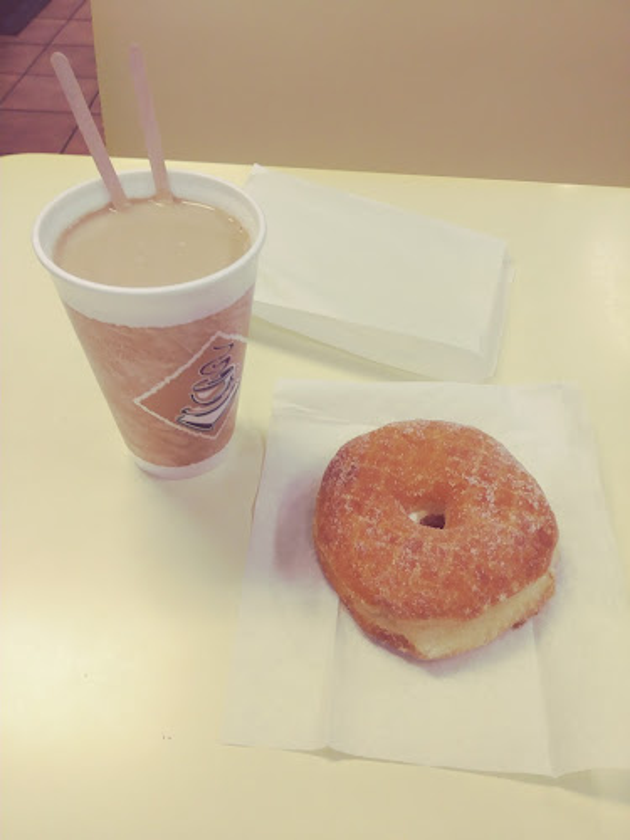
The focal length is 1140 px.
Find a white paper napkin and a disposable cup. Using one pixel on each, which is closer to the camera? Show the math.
White paper napkin: at (380, 278), depth ≈ 57.0 cm
Disposable cup: at (162, 331), depth ≈ 40.8 cm
Compare the depths: 40.8 < 57.0
Closer to the camera: disposable cup
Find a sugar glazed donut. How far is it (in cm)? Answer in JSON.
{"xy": [434, 536], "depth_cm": 42.4}
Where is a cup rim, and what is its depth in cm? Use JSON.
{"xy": [147, 288], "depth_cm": 40.8}
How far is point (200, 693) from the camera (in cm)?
41.1
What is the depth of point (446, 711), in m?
0.402
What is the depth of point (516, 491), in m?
0.439
